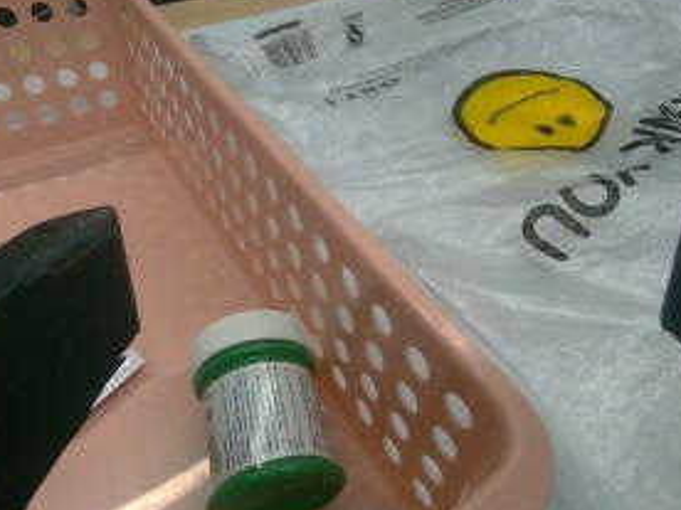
what's the real distance the surface at (386,109) to the surface at (104,299)
[metres]
roughly 0.274 metres
I want to know how far the surface at (127,99) is from the camera. [metres]
roughly 0.293 metres
Is the surface at (267,289) or the surface at (294,62) the nearer one?
the surface at (267,289)
What distance is the surface at (104,299) from the camera at? [metres]
roughly 0.077 metres
What is the depth value of the surface at (613,289)? [metres]
roughly 0.235 metres
Check which of the surface at (18,85) and the surface at (386,109) is farther from the camera.
the surface at (386,109)
How far are the surface at (294,62) and the surface at (267,289) from each other? [metres]
roughly 0.201 metres
